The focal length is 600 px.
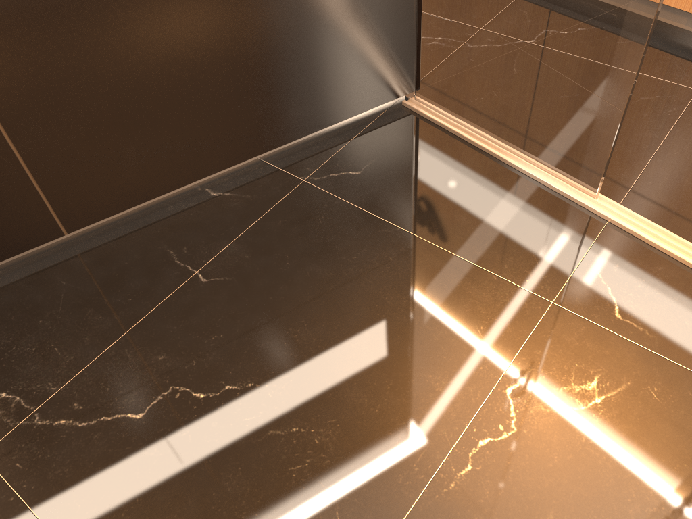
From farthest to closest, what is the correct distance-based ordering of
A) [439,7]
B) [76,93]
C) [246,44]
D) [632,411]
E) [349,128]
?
[349,128] > [439,7] > [246,44] > [76,93] > [632,411]

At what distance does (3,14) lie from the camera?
1.56 meters

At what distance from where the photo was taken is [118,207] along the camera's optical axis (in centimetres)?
212

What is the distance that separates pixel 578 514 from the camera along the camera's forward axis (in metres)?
1.41

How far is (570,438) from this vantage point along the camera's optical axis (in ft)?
5.03

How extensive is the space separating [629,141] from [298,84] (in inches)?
50.0

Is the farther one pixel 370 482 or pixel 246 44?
pixel 246 44

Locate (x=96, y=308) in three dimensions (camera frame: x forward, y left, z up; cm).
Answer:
(193, 80, -16)

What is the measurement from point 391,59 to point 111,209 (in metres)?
1.19

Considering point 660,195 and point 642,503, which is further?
point 660,195

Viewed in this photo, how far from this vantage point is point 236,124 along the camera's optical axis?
2.15m

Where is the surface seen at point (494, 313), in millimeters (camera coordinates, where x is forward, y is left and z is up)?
(1805, -447, -162)

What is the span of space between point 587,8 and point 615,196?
0.68 metres

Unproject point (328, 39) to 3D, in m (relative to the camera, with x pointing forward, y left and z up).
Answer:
(2.13, 0.06, 0.78)

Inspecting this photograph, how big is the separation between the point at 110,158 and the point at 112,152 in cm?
2

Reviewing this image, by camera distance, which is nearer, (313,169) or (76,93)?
(76,93)

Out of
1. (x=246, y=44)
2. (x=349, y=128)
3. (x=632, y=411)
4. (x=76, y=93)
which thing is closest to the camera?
(x=632, y=411)

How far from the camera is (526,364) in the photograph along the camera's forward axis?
168cm

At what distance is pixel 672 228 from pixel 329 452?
1.34m

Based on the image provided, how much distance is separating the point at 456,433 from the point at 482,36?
4.36ft

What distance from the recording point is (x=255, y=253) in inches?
80.1

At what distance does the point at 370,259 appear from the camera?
78.0 inches

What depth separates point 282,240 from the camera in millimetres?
2065
